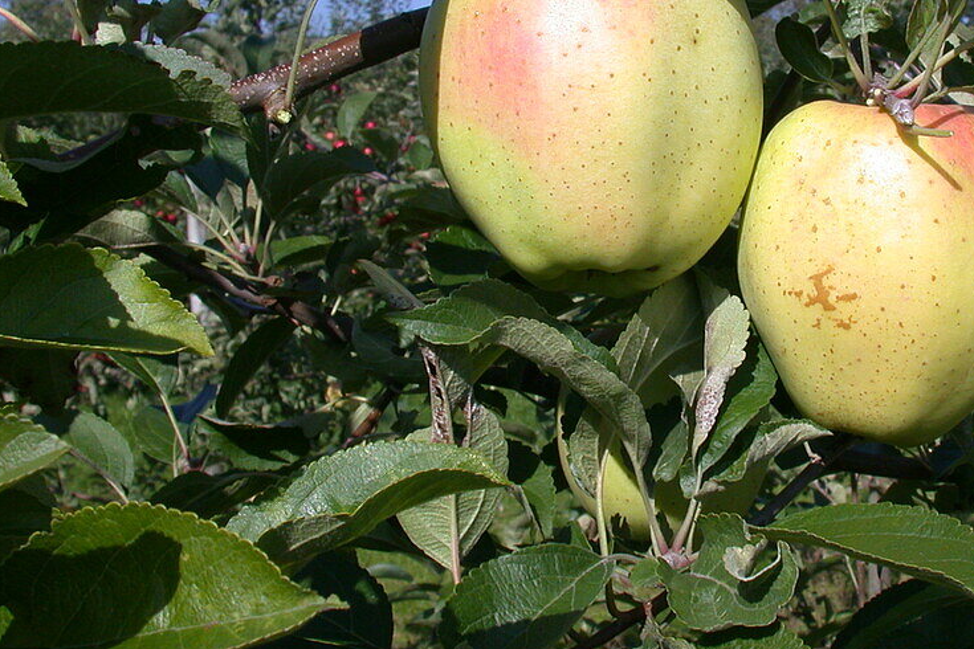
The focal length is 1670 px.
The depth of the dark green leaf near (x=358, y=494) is 342 millimeters.
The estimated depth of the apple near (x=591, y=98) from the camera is 366 millimeters.
